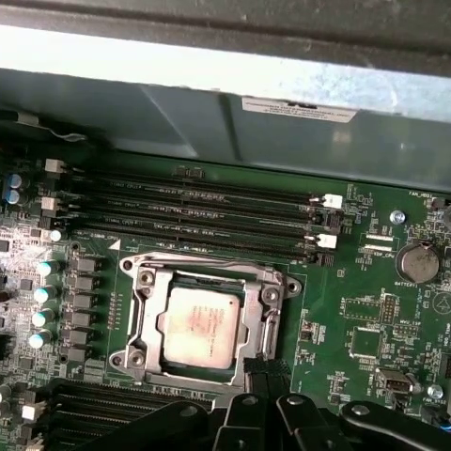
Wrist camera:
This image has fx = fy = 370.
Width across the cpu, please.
4.3 cm
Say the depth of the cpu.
20.4 cm
